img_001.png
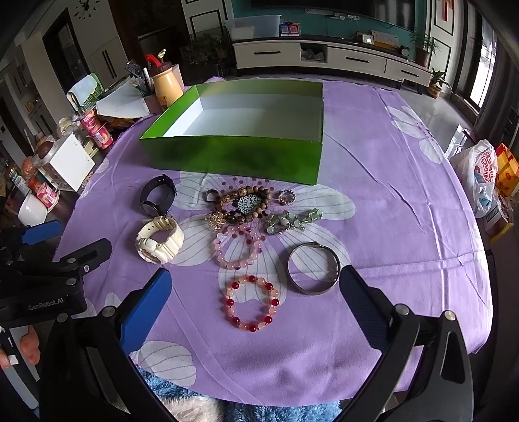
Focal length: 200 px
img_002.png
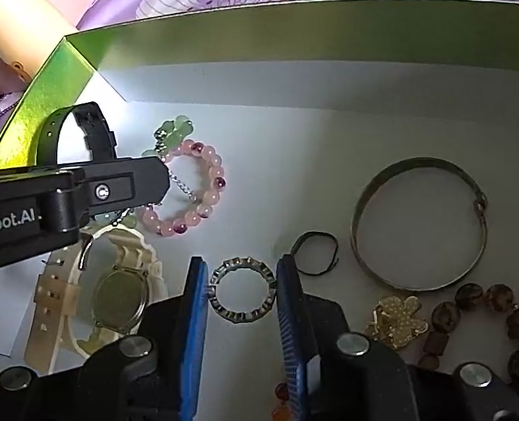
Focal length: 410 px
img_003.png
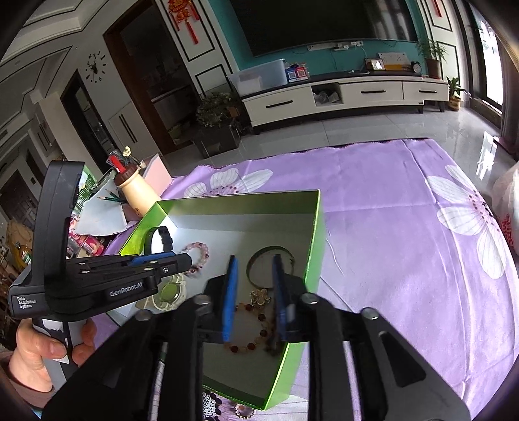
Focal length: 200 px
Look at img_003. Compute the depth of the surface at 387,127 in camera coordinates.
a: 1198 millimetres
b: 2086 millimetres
a

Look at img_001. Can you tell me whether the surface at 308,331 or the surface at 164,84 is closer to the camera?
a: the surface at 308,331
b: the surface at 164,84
a

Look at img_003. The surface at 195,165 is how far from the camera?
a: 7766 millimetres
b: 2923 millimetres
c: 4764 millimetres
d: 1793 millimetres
d

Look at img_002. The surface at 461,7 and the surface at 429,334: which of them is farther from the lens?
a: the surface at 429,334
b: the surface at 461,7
a

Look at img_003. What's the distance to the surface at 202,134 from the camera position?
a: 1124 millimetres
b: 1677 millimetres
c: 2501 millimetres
b

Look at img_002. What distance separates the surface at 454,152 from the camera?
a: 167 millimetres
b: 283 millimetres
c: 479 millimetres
a

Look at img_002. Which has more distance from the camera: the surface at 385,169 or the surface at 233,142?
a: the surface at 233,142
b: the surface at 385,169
a

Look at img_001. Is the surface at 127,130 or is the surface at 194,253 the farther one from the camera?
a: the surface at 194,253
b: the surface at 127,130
b

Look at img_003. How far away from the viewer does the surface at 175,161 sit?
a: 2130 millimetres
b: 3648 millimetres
a

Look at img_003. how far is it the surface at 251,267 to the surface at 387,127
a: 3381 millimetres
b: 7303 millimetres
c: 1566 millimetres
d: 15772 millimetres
c

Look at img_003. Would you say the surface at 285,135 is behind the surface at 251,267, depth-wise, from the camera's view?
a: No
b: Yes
b

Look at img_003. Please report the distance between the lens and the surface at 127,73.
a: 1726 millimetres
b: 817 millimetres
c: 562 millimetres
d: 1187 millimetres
a

